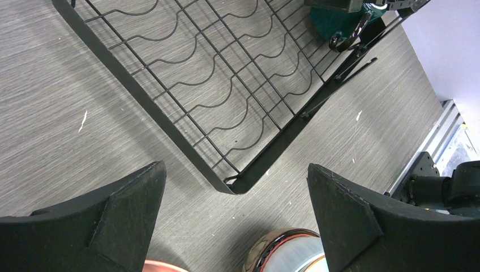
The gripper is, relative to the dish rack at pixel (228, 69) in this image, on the right.
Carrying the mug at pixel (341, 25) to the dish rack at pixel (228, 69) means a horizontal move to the left in the frame.
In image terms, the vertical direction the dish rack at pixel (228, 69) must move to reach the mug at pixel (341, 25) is up.
